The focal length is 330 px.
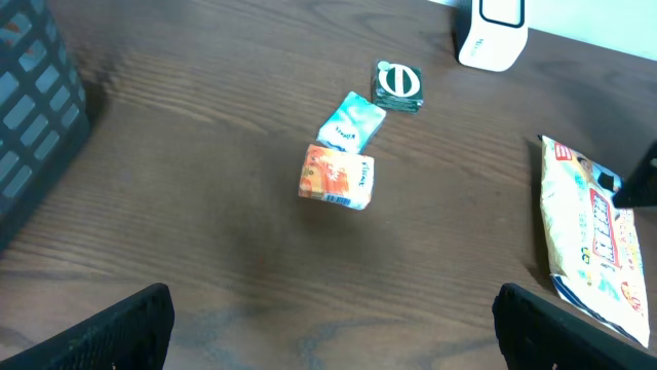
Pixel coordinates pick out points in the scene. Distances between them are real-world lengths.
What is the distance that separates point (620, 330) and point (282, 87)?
46.0cm

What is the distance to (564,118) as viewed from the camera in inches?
19.60

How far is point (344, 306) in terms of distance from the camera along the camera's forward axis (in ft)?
1.034

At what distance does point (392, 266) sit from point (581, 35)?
59.1 cm

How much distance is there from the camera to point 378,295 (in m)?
0.326

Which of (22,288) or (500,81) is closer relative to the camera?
(22,288)

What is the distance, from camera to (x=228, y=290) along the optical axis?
11.89 inches

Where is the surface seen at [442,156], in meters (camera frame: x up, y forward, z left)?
(0.037, 0.420, -0.141)

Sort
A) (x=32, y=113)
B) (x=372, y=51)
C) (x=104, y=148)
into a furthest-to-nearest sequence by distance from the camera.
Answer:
1. (x=372, y=51)
2. (x=104, y=148)
3. (x=32, y=113)

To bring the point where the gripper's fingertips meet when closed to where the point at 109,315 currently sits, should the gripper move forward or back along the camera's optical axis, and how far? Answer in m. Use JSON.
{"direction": "back", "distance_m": 0.020}

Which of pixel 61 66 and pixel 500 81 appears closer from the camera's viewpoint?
pixel 61 66

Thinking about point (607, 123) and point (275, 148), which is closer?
point (275, 148)

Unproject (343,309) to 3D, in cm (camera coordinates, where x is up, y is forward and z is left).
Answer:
(-11.7, 31.3, -1.1)

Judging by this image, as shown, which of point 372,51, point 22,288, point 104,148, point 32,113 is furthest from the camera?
point 372,51

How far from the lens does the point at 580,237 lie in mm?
362

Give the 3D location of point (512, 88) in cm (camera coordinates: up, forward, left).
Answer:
(14.8, 50.7, -27.8)

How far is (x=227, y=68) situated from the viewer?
1.374 feet

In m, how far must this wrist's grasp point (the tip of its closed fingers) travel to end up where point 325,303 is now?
0.231

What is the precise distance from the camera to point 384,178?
0.389 meters

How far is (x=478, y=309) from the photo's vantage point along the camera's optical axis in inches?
13.34

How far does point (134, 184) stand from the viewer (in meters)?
0.329

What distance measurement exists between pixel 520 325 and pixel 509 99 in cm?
49.7

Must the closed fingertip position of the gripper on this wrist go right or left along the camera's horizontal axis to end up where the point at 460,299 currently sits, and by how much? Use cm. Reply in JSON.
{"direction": "right", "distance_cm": 13.3}

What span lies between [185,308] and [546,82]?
59.7cm

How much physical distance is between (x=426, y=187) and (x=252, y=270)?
0.218m

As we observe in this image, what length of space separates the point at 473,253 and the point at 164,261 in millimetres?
316

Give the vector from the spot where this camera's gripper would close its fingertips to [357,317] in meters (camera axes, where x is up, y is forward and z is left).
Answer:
(-0.090, 0.218, -0.026)
